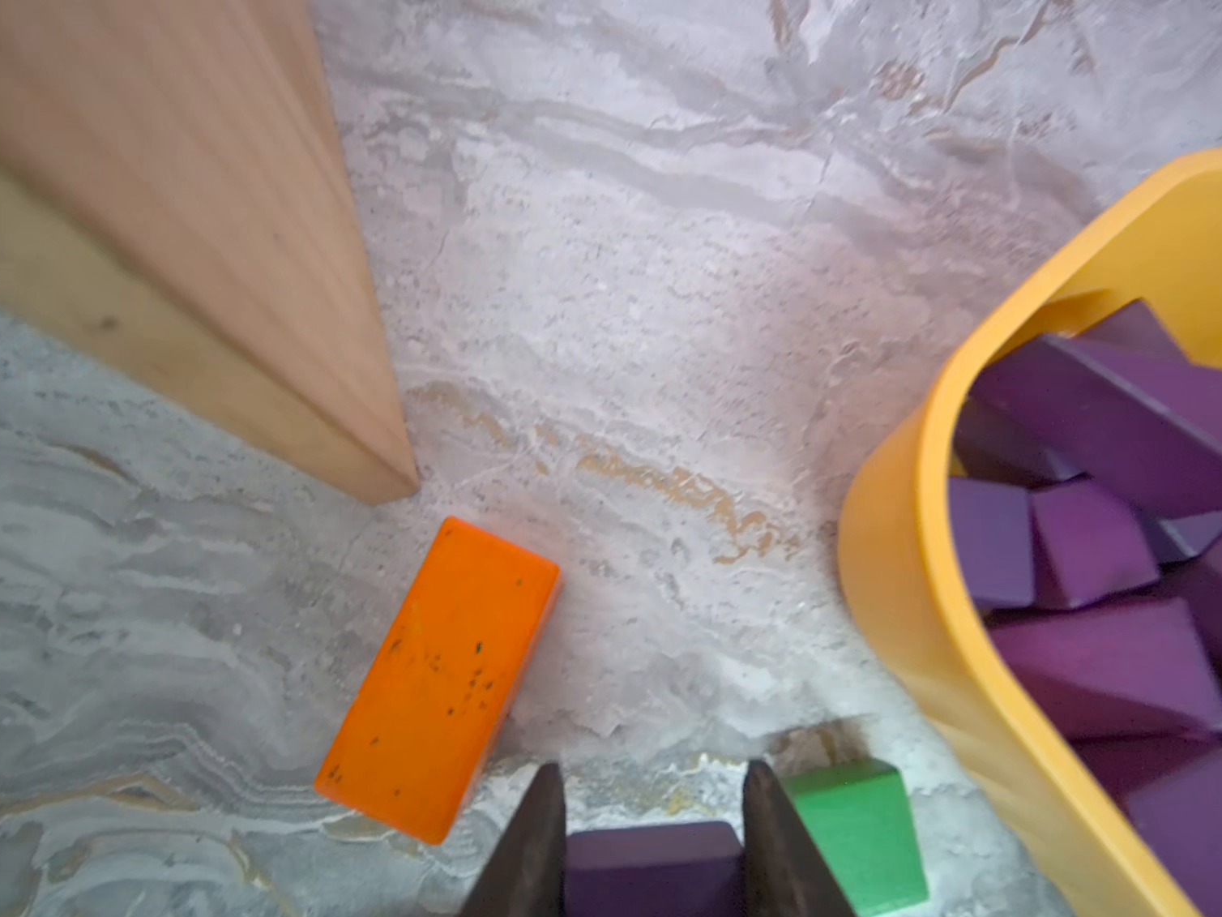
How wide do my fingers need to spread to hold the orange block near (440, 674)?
~3.1 cm
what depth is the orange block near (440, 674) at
~12.0 cm
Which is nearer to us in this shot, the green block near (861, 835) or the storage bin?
the storage bin
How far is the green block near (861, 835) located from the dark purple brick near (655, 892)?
~8.0 cm
